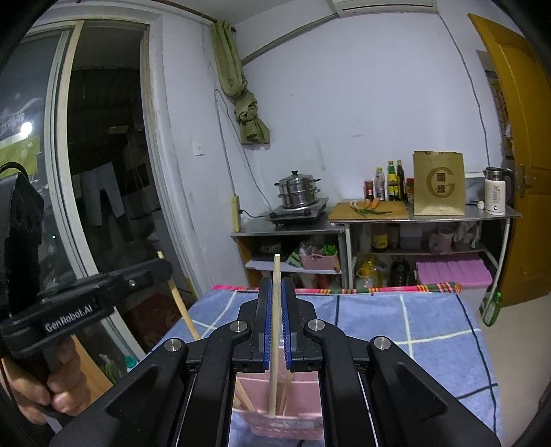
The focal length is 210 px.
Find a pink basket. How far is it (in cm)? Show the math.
Pixel: (314, 261)
Opposite edges: (301, 262), (337, 261)
Size in pixels = sqrt((337 - 301)^2 + (262 - 261)^2) = 36 px
Real size: about 21.8 cm
Distance = focal length * real size / size in pixels = 210 * 21.8 / 36 = 127.2 cm
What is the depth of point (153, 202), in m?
2.616
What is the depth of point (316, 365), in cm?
6.4
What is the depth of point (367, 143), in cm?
125.1
